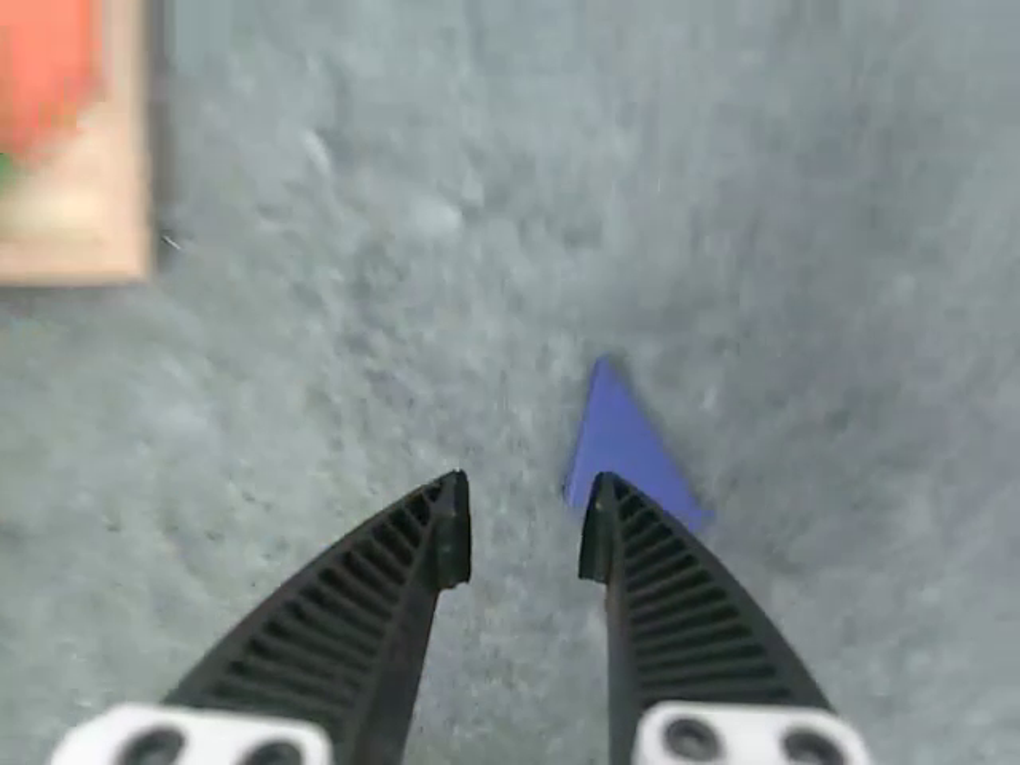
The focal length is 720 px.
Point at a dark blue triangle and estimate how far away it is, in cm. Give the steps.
Pixel: (617, 439)
Edges: (566, 499), (660, 438)
Apparent span = √((660 - 566)² + (499 - 438)²) = 112 px
True span ≈ 3.4 cm
Distance = focal length × true span / apparent span = 720 × 3.4 / 112 = 21.9 cm
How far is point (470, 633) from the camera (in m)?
0.225
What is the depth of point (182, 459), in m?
0.214
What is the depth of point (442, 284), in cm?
21.9
